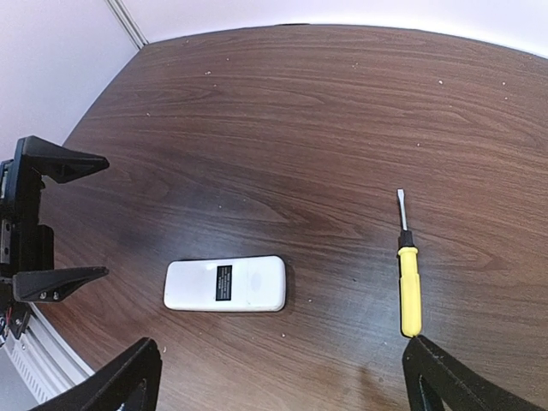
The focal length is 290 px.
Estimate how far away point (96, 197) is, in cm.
42.8
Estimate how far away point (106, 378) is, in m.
0.061
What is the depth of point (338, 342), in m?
0.243
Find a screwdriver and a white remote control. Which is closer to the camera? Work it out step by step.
Screwdriver: at (409, 282), depth ≈ 23.7 cm
White remote control: at (236, 284), depth ≈ 27.6 cm
Depths: 23.7 < 27.6
Closer to the camera: screwdriver
